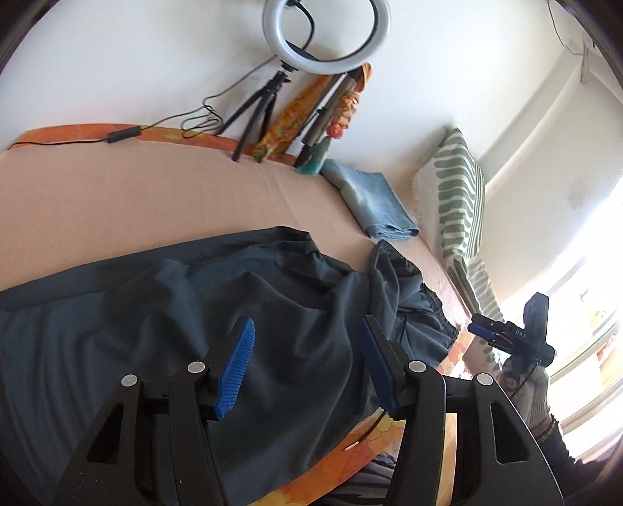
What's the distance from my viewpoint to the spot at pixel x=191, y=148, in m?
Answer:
Estimated at 0.388 m.
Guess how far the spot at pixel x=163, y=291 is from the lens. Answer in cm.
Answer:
It's roughly 19.5 cm from the lens.
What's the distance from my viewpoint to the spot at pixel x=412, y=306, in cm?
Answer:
I'd say 39.7 cm.
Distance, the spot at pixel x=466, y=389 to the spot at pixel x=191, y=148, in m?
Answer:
roughly 0.501 m
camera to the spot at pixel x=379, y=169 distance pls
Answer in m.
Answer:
About 0.801 m.
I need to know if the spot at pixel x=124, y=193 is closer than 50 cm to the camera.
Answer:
yes
